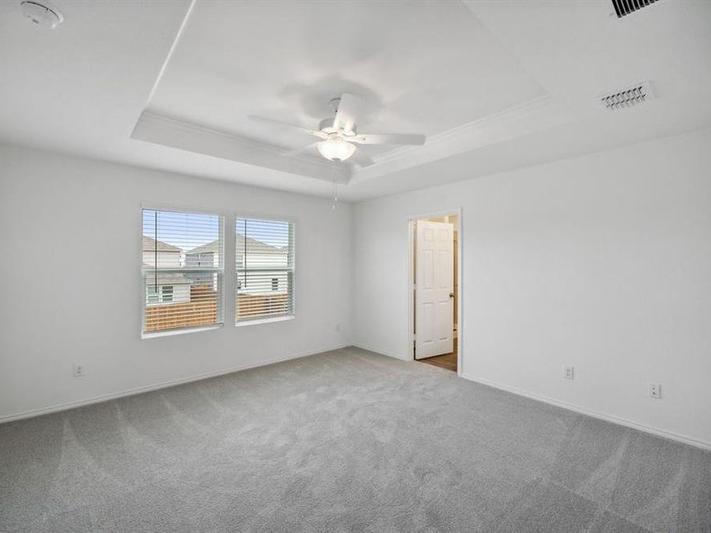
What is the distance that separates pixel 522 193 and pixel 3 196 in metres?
4.83

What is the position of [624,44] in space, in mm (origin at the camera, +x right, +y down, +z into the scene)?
(1266, -1045, 1688)

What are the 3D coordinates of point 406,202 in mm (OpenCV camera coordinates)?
(709, -894, 4951)

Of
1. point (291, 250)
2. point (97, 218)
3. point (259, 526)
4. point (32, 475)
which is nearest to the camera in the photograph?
point (259, 526)

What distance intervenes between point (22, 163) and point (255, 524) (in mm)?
3534

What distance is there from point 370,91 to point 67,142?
2.57 metres

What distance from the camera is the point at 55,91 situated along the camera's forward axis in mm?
2135

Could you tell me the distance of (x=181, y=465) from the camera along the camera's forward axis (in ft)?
7.90

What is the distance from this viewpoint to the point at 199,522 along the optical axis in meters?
1.88

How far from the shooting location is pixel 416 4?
169 centimetres

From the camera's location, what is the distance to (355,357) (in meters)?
5.09

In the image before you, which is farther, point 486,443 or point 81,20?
point 486,443

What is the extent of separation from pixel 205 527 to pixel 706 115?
402 centimetres

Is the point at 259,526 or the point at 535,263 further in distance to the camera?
the point at 535,263

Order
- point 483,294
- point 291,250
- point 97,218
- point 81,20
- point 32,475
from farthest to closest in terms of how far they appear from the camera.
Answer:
point 291,250 > point 483,294 > point 97,218 > point 32,475 > point 81,20

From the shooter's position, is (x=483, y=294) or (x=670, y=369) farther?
(x=483, y=294)

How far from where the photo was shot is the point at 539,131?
8.89 feet

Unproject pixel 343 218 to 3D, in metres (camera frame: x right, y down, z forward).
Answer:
(-0.19, -0.75, 5.65)

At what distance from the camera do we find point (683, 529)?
1.86 metres

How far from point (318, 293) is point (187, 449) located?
9.67 feet

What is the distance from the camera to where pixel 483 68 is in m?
2.25

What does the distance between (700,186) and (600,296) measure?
109 centimetres

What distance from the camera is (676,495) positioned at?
6.99ft
